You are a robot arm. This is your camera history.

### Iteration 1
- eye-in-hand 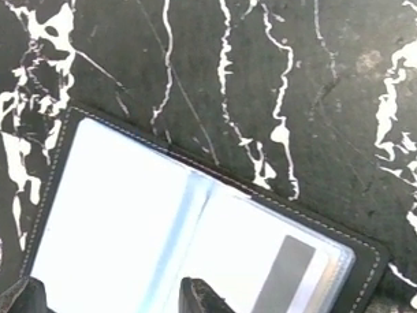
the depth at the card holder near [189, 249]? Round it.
25 cm.
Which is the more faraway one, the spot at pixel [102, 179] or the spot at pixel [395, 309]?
It's the spot at pixel [102, 179].
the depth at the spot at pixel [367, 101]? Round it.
Its depth is about 23 cm.
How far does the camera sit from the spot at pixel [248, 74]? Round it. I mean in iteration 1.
Depth: 25 cm.

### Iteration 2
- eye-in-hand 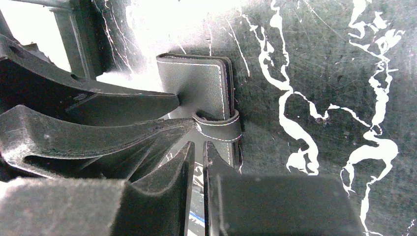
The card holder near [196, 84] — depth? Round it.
I'd estimate 17 cm.
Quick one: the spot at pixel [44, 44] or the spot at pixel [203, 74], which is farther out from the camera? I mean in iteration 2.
The spot at pixel [44, 44] is the more distant one.
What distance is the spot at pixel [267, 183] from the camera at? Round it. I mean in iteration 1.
It's 25 cm away.
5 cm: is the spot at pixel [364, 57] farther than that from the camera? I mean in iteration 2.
Yes.
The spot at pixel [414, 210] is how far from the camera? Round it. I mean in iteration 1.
The camera is 22 cm from the spot at pixel [414, 210].
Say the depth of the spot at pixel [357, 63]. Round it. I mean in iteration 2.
About 10 cm.
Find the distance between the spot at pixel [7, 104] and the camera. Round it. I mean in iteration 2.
Close to 10 cm.
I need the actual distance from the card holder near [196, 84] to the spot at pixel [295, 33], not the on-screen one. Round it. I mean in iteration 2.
That's roughly 8 cm.
